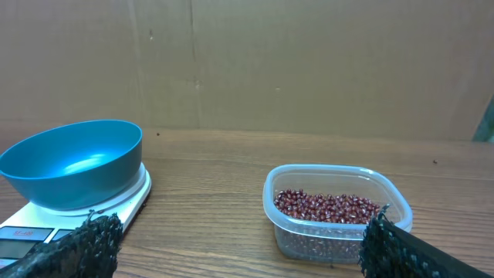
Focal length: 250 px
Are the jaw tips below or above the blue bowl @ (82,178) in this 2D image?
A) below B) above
A

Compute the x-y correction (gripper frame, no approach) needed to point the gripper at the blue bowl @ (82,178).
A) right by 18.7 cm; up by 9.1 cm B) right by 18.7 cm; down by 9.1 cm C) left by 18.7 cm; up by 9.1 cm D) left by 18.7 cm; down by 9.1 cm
D

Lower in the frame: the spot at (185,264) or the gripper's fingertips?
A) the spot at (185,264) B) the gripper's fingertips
A

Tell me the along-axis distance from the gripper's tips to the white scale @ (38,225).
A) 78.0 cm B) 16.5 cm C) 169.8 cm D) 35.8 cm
B

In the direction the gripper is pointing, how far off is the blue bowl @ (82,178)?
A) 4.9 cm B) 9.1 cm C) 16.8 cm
C

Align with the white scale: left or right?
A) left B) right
A

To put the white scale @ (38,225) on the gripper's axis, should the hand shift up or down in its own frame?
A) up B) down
B

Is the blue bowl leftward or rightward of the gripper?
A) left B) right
A

